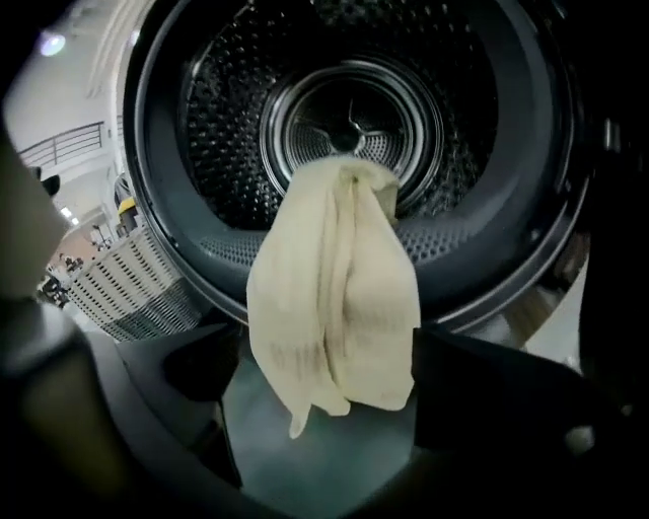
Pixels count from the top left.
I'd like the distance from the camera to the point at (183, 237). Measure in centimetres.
Roughly 16.8 cm from the viewpoint.
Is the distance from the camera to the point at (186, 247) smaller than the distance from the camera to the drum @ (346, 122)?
yes
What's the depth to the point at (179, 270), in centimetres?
Maybe 19.0 cm.
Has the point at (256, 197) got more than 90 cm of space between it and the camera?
no
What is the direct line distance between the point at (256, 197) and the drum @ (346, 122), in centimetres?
Roughly 34.5 cm in a straight line.
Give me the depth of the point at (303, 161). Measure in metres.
I'd estimate 0.451 m.
